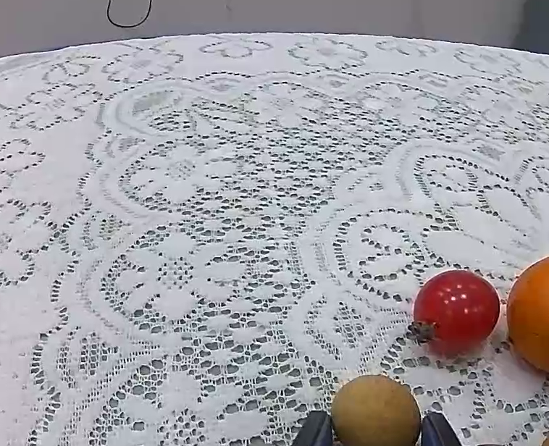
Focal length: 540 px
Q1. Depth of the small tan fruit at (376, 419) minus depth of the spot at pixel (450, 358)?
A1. -47 mm

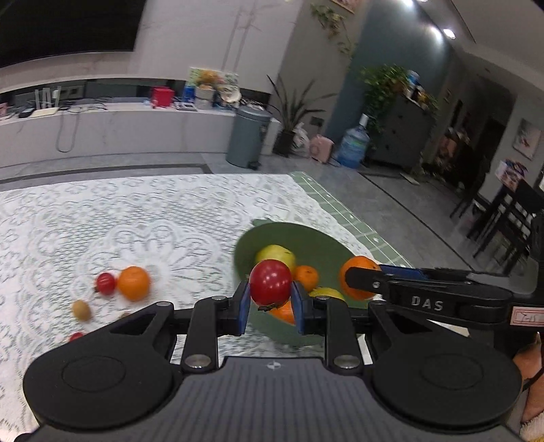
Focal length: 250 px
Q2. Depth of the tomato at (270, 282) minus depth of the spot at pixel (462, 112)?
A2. -3472 mm

